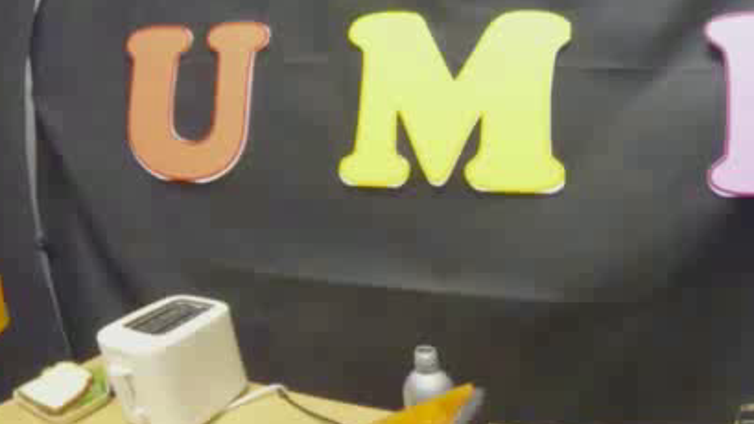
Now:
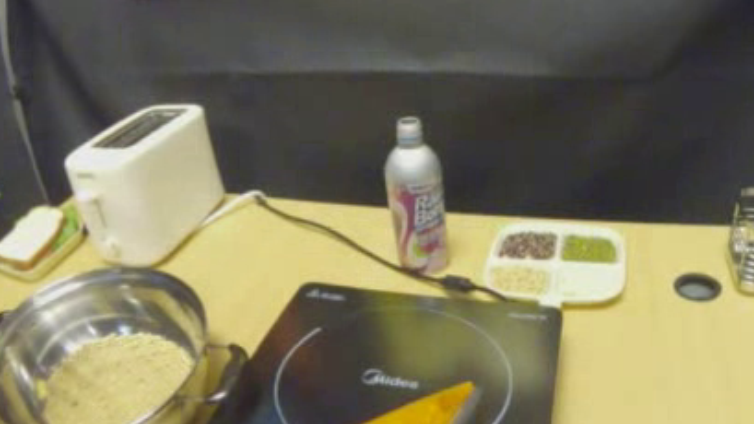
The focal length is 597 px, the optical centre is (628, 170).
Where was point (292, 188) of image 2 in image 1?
[313, 387]
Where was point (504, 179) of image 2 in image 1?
[514, 396]
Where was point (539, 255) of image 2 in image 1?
out of view
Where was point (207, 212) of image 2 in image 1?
[232, 398]
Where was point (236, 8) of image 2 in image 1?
[264, 211]
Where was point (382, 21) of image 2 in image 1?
[401, 238]
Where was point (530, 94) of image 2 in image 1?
[540, 314]
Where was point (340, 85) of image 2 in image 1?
[361, 297]
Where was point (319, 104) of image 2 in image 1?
[342, 313]
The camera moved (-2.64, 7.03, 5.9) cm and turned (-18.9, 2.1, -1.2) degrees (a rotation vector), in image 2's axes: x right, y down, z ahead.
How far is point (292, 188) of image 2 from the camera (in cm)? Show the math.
Match in image 1: (313, 387)
Lens distortion: too large to triangulate
Estimated depth: about 85.8 cm
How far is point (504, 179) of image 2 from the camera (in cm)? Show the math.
Match in image 1: (514, 396)
Lens distortion: too large to triangulate
Estimated depth: about 88.1 cm
